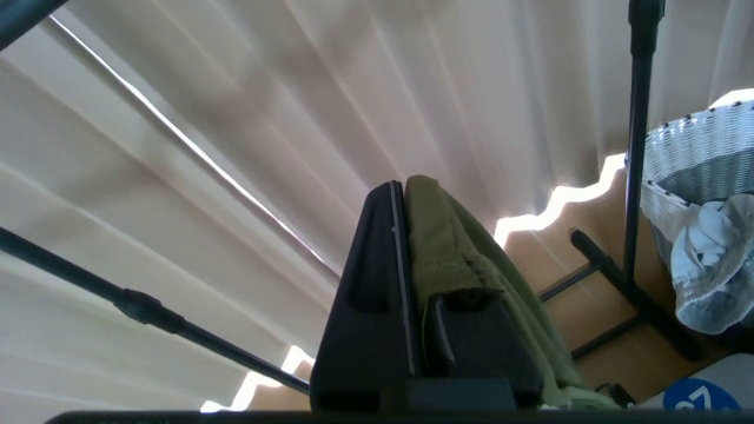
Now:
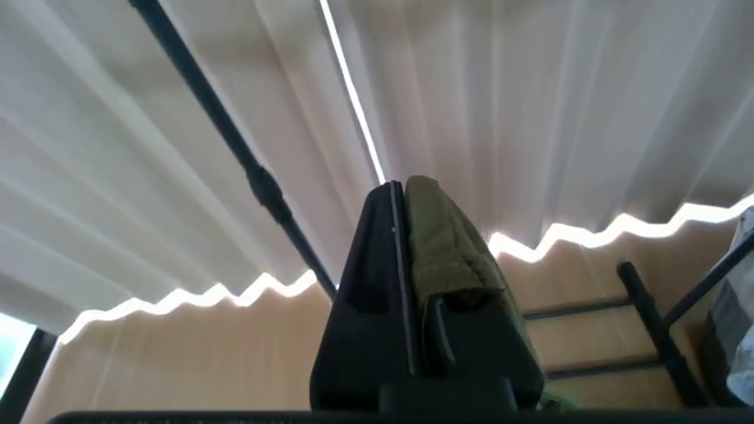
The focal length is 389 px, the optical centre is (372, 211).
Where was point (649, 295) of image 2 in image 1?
[607, 255]
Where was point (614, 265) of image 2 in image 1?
[567, 239]
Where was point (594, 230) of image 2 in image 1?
[535, 212]
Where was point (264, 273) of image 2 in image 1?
[247, 369]
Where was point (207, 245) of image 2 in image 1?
[175, 364]
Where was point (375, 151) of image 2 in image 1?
[284, 221]
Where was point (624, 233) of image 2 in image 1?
[567, 205]
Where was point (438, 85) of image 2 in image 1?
[310, 144]
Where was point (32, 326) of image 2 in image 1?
out of view
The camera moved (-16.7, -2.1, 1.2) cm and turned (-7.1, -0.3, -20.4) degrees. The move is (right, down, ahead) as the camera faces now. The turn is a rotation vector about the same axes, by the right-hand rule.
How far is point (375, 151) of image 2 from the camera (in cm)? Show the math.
Same point in image 1: (284, 221)
Lens distortion: small
Corrected for the turn = (284, 221) rotated by (7.1, 0.3, 20.4) degrees = (296, 142)
Shift in x = 296 - 375 = -79 px
Pixels from centre = 296 - 372 = -76 px
Depth = (focal length * move right - pixels from centre * move ahead) / shift = (389 * (-16.7) - (-76) * 1.2) / (-79) = (-6496.3 - (-91.2)) / (-79) = -6405.1 / (-79) = 81.1 cm
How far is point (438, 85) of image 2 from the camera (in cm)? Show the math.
Same point in image 1: (310, 144)
Lens distortion: small
Corrected for the turn = (310, 144) rotated by (7.1, 0.3, 20.4) degrees = (347, 76)
Shift in x = 347 - 438 = -91 px
Pixels from centre = 347 - 372 = -25 px
Depth = (focal length * move right - pixels from centre * move ahead) / shift = (389 * (-16.7) - (-25) * 1.2) / (-91) = (-6496.3 - (-30)) / (-91) = -6466.3 / (-91) = 71.1 cm
